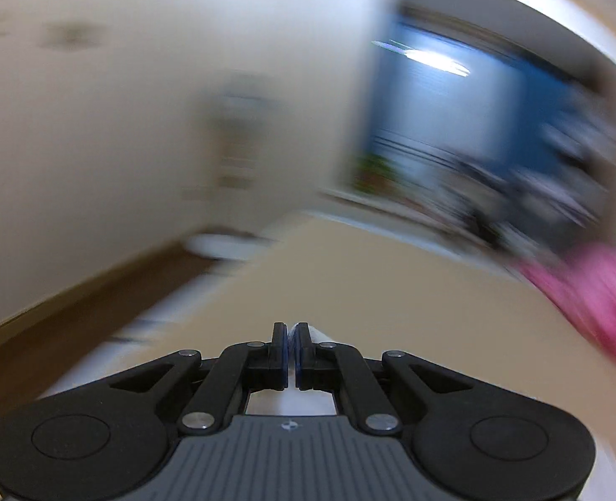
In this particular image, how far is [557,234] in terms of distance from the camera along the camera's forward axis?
157.8 cm

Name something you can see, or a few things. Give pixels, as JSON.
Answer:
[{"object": "garment", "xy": [320, 334]}]

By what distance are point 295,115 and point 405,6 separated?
5.011 feet

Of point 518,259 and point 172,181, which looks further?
point 518,259

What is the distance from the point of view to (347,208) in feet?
6.177

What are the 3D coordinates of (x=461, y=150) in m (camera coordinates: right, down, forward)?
(1.236, -0.800, 2.198)

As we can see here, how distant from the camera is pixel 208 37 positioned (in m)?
1.174

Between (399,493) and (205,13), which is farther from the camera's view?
(205,13)

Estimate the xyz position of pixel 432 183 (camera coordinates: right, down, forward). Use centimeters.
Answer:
(96.1, -51.0, 224.2)

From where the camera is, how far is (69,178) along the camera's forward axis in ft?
2.721

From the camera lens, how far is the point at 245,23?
136.5 centimetres

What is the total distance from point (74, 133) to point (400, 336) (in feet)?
3.746

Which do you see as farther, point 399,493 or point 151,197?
point 151,197

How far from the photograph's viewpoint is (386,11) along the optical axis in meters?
1.870

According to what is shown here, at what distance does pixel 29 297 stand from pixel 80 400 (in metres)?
1.158

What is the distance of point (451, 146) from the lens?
2211mm

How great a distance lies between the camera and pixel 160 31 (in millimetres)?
927

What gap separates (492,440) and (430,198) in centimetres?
224.3
